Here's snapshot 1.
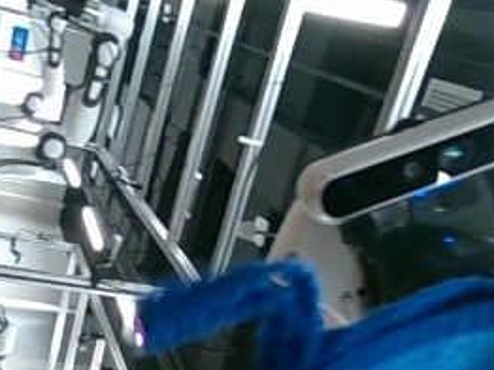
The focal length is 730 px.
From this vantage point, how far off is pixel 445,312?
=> 129 millimetres, roughly.
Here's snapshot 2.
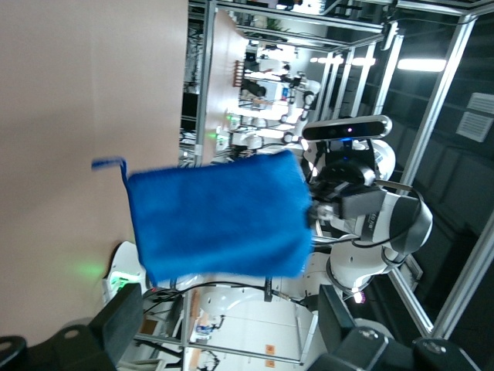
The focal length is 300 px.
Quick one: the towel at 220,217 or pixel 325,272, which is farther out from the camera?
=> That would be pixel 325,272.
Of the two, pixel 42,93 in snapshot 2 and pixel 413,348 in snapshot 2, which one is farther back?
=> Pixel 42,93 in snapshot 2 is farther.
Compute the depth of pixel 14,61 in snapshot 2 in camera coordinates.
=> The camera is 464 millimetres from pixel 14,61 in snapshot 2.
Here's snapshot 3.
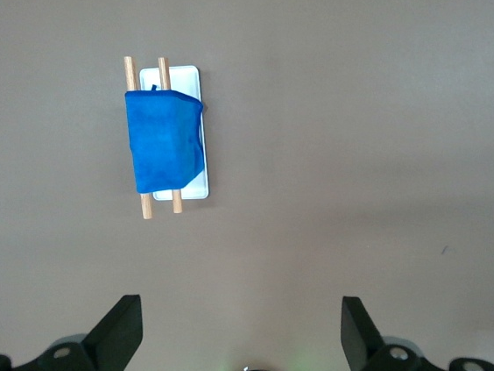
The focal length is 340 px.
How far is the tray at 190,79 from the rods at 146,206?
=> About 241 millimetres apart.
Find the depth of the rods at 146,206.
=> The rods at 146,206 sits about 536 millimetres away.
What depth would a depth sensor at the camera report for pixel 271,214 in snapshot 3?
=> Close to 647 millimetres.
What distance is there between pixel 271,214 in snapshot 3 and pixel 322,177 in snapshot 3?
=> Best guess: 118 millimetres.
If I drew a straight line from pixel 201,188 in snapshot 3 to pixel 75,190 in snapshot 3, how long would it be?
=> It comes to 251 millimetres.
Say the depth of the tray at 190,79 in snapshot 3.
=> Roughly 613 millimetres from the viewpoint.
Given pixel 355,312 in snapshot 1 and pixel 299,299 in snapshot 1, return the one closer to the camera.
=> Going with pixel 299,299 in snapshot 1.
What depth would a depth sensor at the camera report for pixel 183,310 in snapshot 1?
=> Maybe 99 millimetres.
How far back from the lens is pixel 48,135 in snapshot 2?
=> Depth: 562 millimetres.
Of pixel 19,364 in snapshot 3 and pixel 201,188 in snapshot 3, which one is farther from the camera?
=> I'd go with pixel 19,364 in snapshot 3.
